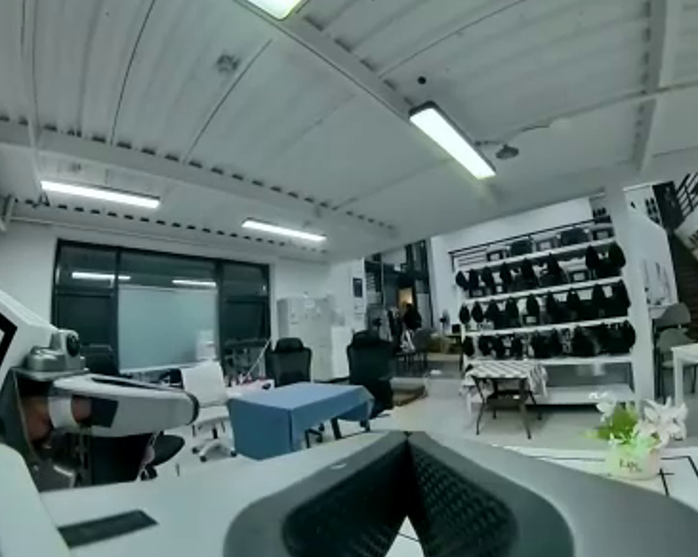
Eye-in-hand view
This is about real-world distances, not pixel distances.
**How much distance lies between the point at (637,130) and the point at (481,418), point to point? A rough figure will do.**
3.7 meters

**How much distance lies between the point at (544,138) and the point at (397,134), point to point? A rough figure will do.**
1.5 meters

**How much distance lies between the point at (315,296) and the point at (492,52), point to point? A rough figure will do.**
4.8 meters

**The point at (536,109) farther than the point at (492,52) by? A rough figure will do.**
0.4 meters

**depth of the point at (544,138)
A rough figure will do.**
2.3 meters

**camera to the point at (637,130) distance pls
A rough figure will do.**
1.8 meters

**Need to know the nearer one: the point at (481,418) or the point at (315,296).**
The point at (481,418)

